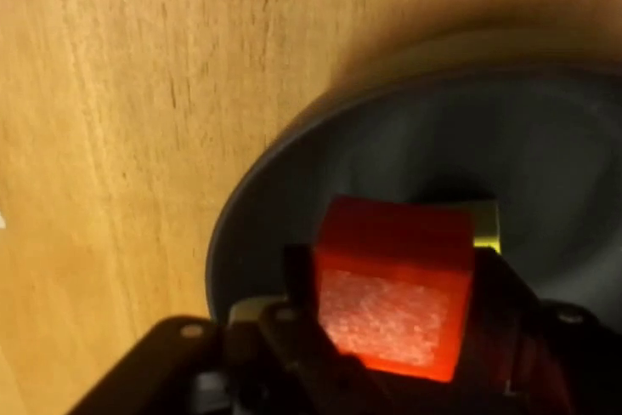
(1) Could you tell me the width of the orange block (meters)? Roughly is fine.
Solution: Best guess: 0.03 meters.
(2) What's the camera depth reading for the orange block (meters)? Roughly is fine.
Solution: It's roughly 0.14 meters from the lens.
